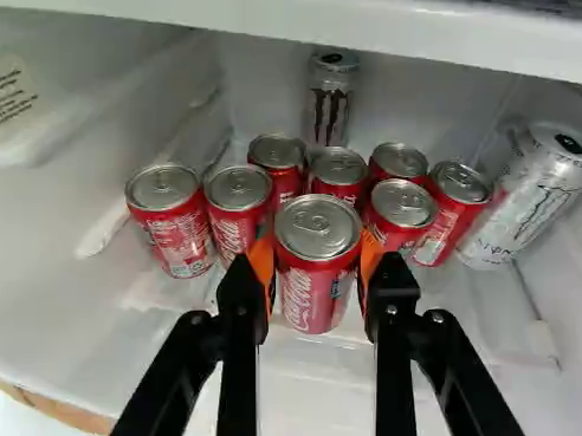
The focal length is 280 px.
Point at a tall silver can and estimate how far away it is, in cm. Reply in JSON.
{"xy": [554, 163], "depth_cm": 21.4}
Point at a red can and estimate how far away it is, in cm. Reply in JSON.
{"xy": [165, 196], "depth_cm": 21.1}
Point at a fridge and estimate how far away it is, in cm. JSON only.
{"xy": [98, 51], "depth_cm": 18.3}
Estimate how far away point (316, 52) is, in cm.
33.9
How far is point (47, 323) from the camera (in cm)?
17.9
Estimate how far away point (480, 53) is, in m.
0.09
